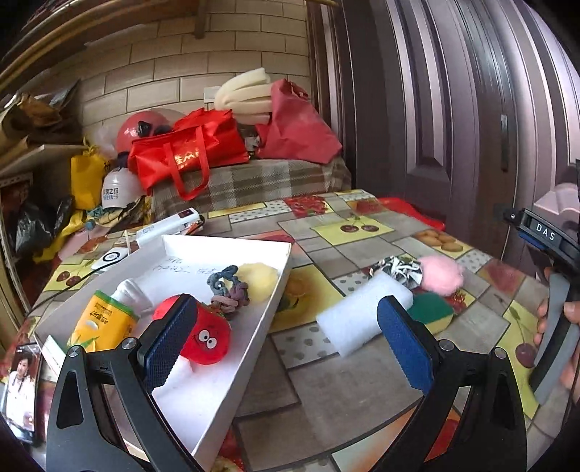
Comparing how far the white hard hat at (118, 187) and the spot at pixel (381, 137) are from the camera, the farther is the spot at pixel (381, 137).
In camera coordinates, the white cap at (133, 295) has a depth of 0.200m.
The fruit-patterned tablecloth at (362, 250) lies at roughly 0.373m from the camera.
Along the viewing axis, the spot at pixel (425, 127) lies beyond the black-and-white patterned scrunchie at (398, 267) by 0.386m.
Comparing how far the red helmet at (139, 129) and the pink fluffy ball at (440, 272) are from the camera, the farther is the red helmet.
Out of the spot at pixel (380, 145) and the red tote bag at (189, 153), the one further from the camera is the spot at pixel (380, 145).
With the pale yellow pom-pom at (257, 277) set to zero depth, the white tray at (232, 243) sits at 0.076m.
